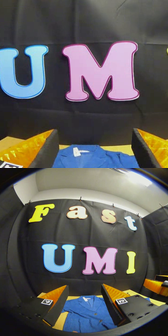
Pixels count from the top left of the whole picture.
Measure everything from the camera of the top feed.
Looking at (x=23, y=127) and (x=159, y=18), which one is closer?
(x=159, y=18)

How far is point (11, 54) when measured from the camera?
0.710 m

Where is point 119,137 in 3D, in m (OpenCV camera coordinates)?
(0.176, 0.316, 0.715)

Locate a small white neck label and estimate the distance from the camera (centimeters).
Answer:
[77,151], 67.3 centimeters

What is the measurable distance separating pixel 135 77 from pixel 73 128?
0.419 metres

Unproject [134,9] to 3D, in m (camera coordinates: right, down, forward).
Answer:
(0.250, -0.416, 0.624)

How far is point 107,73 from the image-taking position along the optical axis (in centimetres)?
65.9

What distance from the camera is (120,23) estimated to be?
639 mm

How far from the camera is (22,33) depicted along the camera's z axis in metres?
0.701

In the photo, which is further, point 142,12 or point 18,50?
point 18,50

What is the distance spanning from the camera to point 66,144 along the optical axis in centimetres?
77.0

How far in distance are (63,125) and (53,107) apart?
11.8 cm

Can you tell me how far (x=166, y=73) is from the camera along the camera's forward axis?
626 mm

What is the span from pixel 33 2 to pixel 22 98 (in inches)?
23.53

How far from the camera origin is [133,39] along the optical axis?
637 mm

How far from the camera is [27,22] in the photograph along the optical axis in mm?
694

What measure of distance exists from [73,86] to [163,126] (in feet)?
1.682

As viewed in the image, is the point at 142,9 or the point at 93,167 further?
the point at 142,9
